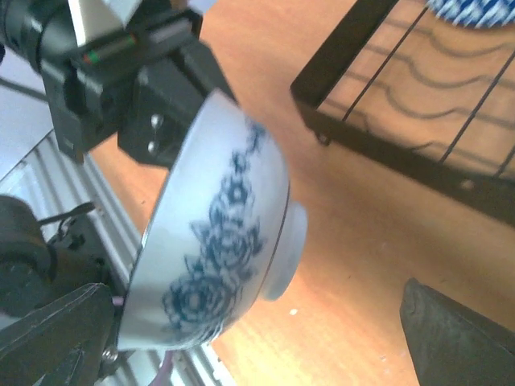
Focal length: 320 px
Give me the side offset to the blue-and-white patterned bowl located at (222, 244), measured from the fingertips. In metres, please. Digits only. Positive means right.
-0.011

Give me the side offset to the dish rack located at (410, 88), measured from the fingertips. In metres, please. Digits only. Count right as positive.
+0.148

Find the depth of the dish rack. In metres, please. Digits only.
0.304

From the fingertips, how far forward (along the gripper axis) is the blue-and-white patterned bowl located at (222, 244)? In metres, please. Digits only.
0.011

